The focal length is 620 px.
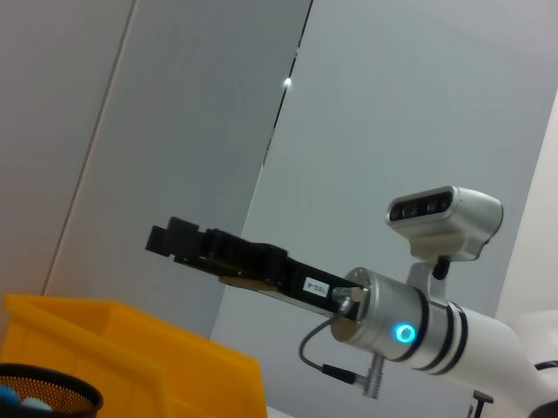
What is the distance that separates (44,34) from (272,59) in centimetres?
44.0

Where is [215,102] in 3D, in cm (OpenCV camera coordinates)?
(-8.1, -13.6, 78.9)

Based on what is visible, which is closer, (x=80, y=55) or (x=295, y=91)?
(x=80, y=55)

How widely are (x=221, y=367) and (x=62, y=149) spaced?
0.810ft

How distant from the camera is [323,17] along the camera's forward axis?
985 millimetres

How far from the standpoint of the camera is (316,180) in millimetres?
957

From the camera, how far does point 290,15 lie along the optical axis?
92.9 centimetres

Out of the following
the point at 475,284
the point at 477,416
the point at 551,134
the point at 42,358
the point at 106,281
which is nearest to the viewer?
the point at 42,358

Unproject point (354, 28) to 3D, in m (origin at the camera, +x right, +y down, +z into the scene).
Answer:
(0.117, -0.283, 0.977)

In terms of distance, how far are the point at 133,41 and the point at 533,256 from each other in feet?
7.525

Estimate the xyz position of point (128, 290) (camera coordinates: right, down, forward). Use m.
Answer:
(-0.175, 0.095, 0.720)

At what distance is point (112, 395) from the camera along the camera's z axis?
1.528 feet

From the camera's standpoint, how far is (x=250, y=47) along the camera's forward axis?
83.9 centimetres

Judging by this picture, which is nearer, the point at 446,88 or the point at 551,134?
the point at 446,88

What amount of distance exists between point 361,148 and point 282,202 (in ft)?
0.479

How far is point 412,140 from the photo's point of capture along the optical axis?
3.109 feet

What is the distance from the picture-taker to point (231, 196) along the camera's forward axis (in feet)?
2.943

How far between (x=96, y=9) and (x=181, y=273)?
0.375 metres

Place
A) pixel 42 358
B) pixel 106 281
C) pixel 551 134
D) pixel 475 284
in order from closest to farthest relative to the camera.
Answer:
1. pixel 42 358
2. pixel 106 281
3. pixel 475 284
4. pixel 551 134

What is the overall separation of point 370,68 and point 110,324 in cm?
56.6

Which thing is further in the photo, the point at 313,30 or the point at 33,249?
the point at 313,30

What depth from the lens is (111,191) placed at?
25.44 inches

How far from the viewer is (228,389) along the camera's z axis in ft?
1.847
